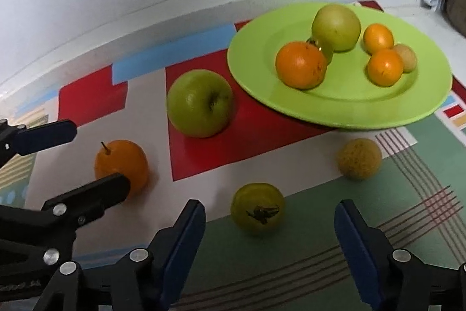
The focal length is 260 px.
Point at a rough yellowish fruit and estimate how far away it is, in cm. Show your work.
Position in the image: (359, 158)
Endpoints: (358, 137), (358, 180)
Size in pixels = 180 − 137 = 43 px
Real size ≈ 2.6 cm
Distance from the camera = focal length × real size ÷ size in pixels = 260 × 2.6 ÷ 43 = 15.7 cm
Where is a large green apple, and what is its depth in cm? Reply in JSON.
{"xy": [199, 103], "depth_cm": 16.6}
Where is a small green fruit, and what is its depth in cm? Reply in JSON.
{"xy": [258, 208], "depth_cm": 12.7}
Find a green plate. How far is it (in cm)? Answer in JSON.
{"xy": [258, 63], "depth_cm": 23.2}
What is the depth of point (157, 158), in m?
0.185
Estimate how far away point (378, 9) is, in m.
0.298
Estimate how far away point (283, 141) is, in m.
0.186
